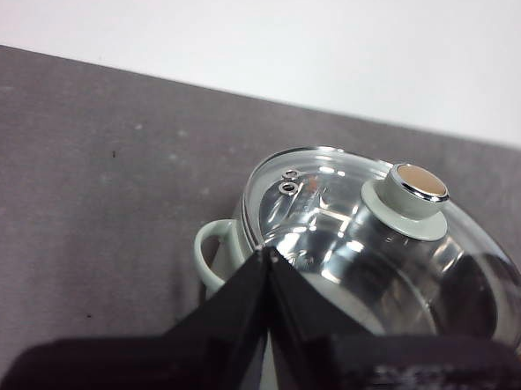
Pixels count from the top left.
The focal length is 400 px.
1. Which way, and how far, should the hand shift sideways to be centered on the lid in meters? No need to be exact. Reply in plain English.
0.16 meters to the right to line up with the lid.
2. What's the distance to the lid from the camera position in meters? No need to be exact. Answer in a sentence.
The depth is 0.39 meters.
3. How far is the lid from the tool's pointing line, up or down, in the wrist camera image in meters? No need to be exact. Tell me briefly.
A correction of 0.15 meters down.
